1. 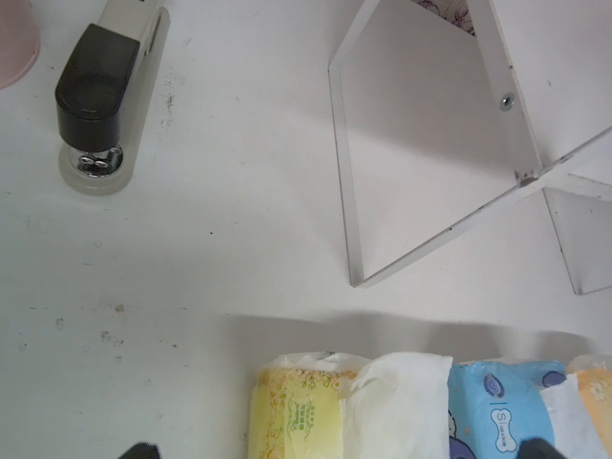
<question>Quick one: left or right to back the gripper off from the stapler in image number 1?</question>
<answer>Right.</answer>
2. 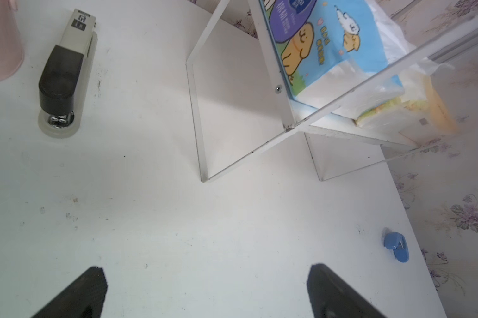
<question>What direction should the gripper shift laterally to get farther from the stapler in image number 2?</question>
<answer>Right.</answer>
